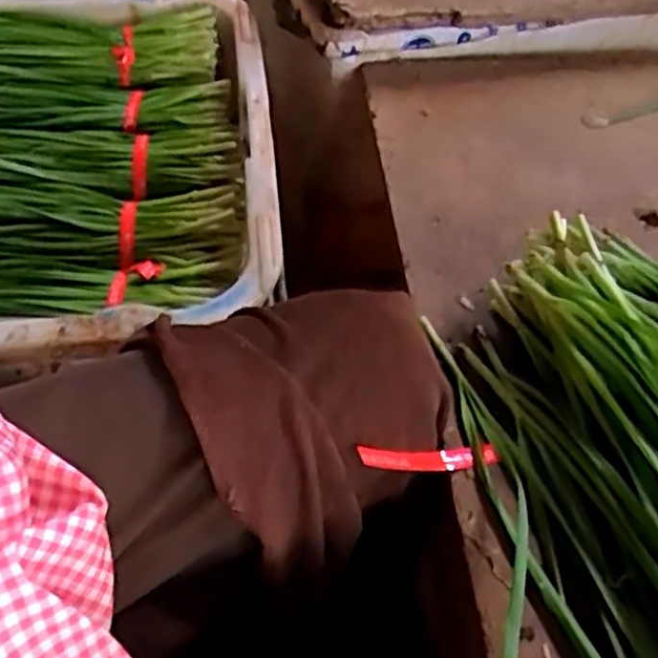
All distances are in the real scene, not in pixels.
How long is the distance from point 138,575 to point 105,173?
0.381 m

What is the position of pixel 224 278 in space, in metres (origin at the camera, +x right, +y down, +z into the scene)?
(-0.082, -0.040, 0.574)

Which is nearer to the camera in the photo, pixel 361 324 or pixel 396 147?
pixel 361 324

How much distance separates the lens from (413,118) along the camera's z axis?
2.118 feet

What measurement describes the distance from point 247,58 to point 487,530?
0.494 meters

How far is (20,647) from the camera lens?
11.99 inches

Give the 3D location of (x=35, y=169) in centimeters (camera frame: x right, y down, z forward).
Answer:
(-24.9, -13.6, 61.6)

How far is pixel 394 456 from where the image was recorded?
408mm

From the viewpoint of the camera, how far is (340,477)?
0.397 meters

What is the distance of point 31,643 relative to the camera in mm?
308

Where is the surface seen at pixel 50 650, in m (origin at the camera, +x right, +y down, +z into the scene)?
(-0.118, 0.135, 0.313)

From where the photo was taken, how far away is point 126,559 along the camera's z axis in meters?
0.375

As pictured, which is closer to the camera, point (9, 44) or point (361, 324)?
point (361, 324)

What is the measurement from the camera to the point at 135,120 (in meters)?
0.687

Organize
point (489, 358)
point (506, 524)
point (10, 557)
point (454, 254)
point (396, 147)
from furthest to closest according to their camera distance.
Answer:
1. point (396, 147)
2. point (454, 254)
3. point (489, 358)
4. point (506, 524)
5. point (10, 557)

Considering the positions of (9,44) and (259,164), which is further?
(9,44)

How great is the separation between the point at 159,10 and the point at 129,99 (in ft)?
0.392

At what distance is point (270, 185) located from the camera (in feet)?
1.856

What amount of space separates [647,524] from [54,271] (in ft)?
1.450

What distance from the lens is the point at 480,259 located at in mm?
538

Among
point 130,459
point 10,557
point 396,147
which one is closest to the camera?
point 10,557

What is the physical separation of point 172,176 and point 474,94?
0.293 metres

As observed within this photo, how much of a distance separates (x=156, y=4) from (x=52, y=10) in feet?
0.347
